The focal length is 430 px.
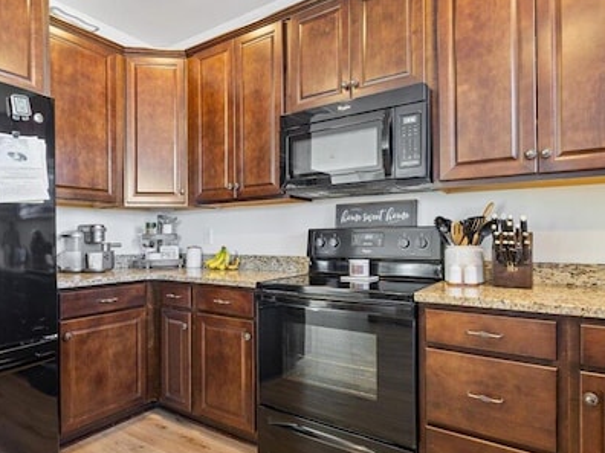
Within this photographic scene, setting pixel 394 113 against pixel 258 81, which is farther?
pixel 258 81

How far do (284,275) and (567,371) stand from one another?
59.1 inches

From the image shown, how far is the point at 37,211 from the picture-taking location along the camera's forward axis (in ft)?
5.59

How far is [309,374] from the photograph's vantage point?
6.71ft

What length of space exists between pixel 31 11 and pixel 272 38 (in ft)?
4.23

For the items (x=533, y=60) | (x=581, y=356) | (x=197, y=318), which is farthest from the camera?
(x=197, y=318)

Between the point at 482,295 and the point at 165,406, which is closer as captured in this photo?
the point at 482,295

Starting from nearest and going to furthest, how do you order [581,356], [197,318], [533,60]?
[581,356] < [533,60] < [197,318]

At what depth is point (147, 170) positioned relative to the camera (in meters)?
2.78

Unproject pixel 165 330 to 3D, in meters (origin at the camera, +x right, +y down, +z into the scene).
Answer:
(-0.86, 0.64, 2.54)

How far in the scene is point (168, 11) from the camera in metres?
2.87

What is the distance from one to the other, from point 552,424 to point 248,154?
1.92 metres

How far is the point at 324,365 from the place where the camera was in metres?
2.01

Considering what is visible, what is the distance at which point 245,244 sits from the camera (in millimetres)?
3024

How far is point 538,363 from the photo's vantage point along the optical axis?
1613mm

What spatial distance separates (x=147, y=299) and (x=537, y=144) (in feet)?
7.03

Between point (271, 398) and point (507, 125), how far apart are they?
1653 mm

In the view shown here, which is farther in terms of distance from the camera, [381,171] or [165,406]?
[165,406]

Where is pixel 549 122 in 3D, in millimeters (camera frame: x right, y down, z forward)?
(961, -415, 1887)

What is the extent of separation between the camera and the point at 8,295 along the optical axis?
1.60 metres

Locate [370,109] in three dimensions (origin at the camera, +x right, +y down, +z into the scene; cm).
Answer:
(31, -58, 219)

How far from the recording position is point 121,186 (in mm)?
2695

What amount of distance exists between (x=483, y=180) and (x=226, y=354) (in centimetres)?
154
